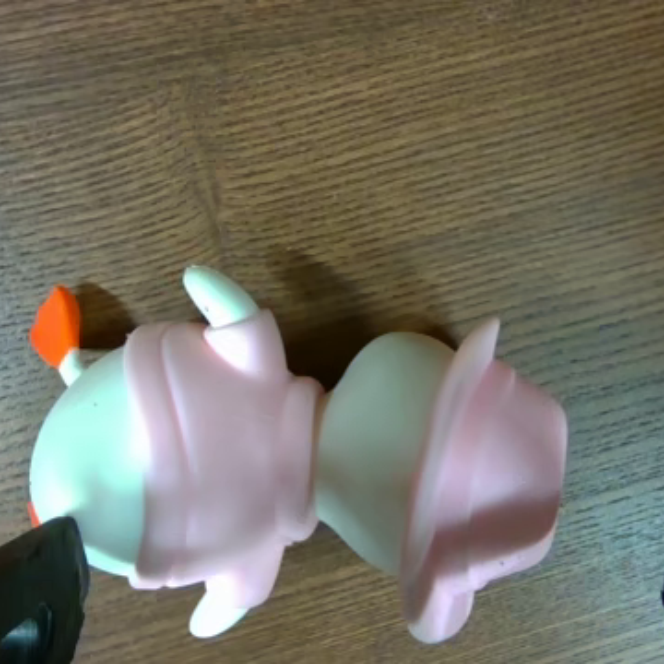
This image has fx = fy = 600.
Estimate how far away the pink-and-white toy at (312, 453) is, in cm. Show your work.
True span ≈ 9.9 cm
Edges: (36, 447), (564, 460)
Span in the image = √((564 - 36)² + (460 - 447)²) = 528 px
Distance = focal length · true span / span in the image = 600 · 9.9 / 528 = 11.2 cm
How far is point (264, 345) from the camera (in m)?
0.12
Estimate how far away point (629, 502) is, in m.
0.17
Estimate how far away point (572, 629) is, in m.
0.17
